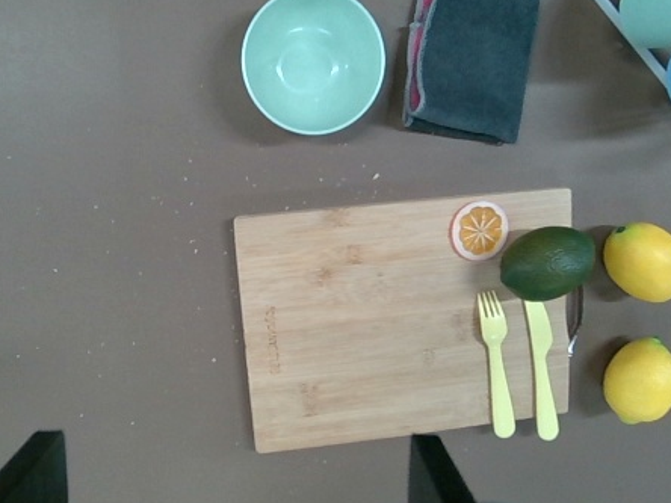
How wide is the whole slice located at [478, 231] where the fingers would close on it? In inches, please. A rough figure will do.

2 inches

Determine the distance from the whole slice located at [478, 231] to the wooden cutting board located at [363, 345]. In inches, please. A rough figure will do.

6 inches

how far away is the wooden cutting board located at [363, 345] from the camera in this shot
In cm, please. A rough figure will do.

57 centimeters

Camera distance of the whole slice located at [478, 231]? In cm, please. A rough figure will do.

56 centimeters

